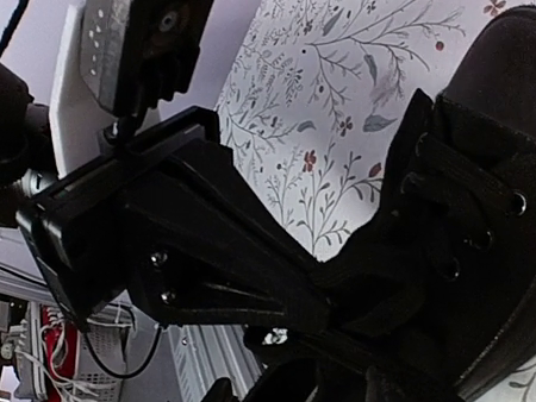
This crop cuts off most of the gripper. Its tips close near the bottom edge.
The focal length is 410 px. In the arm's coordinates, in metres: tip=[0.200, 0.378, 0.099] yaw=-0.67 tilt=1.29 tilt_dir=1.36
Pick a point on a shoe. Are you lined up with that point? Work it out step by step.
Shoe: at (481, 250)
Where the gripper would land if it went straight down: (452, 388)
Error right in the image ~ 0.026 m
Error up in the image ~ 0.041 m
Image right, in the arm's axes = (cos(yaw), sin(yaw)) = (cos(-0.67), sin(-0.67)) = (0.784, -0.621)
Image up, in the arm's axes = (-sin(yaw), cos(yaw)) = (0.621, 0.784)
Move = error right * image right + error up * image up = 0.026 * (0.784, -0.621) + 0.041 * (0.621, 0.784) = (0.046, 0.016) m
New position = tip + move = (0.200, 0.378) + (0.046, 0.016) = (0.246, 0.394) m
Distance to move = sqrt(0.046**2 + 0.016**2) = 0.049 m
Lined up (within 0.02 m)? 0.049 >= 0.02, so no
